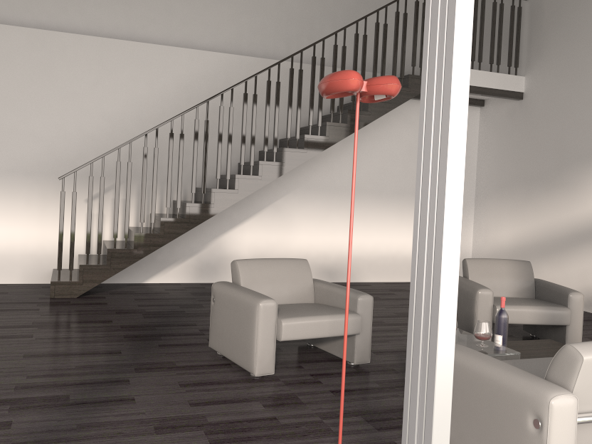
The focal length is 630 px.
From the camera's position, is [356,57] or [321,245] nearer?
[356,57]

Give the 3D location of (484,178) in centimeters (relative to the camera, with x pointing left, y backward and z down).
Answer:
(-284, -937, -66)

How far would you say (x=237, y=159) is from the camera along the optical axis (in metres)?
8.33

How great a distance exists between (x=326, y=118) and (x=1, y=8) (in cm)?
444

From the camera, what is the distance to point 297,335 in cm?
423

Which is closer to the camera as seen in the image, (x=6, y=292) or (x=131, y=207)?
(x=6, y=292)

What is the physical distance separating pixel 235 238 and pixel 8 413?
16.6 feet

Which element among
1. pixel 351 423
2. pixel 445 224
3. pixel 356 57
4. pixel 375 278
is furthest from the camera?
pixel 375 278

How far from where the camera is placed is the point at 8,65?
736cm

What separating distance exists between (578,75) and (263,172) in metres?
4.07

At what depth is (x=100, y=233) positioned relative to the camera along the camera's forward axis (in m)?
6.87

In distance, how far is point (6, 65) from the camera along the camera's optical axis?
24.1 ft

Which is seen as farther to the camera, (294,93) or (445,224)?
(294,93)

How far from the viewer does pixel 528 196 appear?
8.46m

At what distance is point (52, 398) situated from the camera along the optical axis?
3.69 m

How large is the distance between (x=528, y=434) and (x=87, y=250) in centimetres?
540

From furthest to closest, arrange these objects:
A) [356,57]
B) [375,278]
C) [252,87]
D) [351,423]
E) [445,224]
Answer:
[375,278] → [252,87] → [356,57] → [351,423] → [445,224]

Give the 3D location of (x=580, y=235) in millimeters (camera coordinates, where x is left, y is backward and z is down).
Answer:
(-3457, -7550, 160)

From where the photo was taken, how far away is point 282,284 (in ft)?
16.1

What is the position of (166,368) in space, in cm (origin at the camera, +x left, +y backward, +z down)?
(89, -439, 100)

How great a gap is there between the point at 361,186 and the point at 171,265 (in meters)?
2.86

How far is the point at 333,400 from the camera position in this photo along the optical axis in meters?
3.87

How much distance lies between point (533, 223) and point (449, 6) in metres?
7.29
